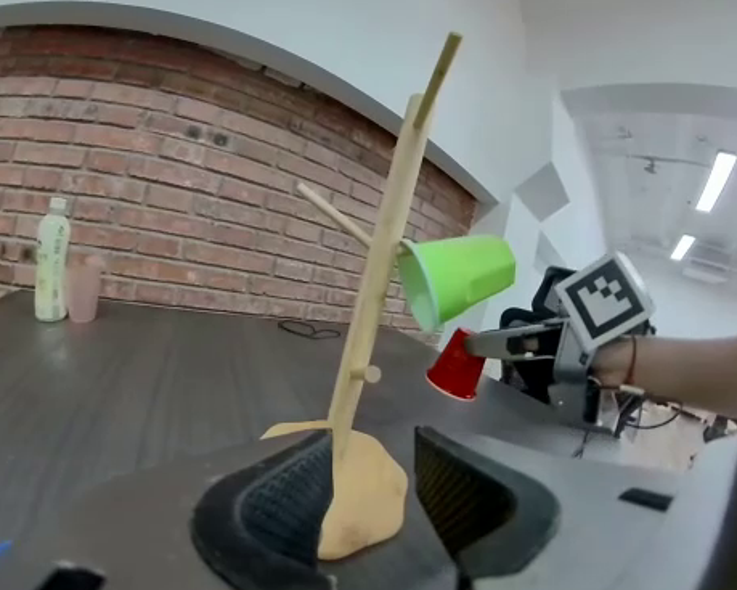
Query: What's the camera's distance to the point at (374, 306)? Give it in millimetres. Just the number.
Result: 172
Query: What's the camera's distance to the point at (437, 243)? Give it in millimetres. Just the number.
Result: 170
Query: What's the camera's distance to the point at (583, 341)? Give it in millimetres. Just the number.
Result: 160
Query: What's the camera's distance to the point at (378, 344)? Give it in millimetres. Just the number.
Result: 701
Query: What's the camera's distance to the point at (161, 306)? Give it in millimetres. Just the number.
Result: 515
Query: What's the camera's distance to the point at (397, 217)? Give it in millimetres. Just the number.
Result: 168
